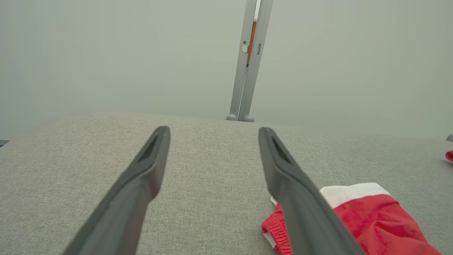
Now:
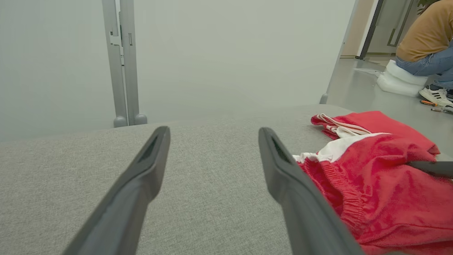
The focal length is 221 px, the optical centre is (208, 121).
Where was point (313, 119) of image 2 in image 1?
[449, 154]
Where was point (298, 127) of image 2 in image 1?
[429, 159]
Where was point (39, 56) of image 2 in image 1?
[186, 54]
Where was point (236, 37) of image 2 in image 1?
[361, 56]
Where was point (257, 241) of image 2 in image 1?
hidden
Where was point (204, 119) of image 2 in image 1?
[324, 130]
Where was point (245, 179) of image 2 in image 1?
hidden
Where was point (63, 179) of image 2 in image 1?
[219, 149]
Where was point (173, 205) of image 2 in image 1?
hidden
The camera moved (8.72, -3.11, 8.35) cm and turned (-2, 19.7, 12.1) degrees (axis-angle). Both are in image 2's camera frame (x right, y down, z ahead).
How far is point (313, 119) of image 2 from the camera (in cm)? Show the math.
Match in image 1: (449, 154)
Lens distortion: too large to triangulate
Estimated depth ~ 47.4 cm
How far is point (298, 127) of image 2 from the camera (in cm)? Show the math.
Match in image 1: (429, 159)
Lens distortion: too large to triangulate
Estimated depth ~ 47.3 cm
